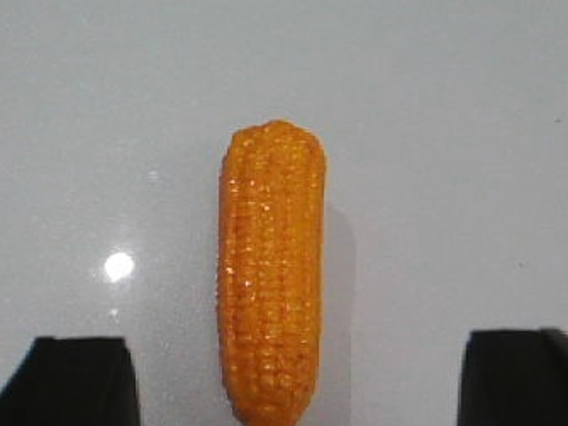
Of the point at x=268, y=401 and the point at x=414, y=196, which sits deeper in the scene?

point at x=414, y=196

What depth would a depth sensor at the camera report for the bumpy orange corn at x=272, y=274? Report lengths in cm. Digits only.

32

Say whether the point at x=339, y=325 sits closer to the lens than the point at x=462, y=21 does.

Yes.

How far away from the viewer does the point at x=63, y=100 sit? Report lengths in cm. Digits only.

42

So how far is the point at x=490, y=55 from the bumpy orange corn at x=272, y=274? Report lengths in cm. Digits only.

19

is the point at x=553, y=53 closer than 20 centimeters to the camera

No.

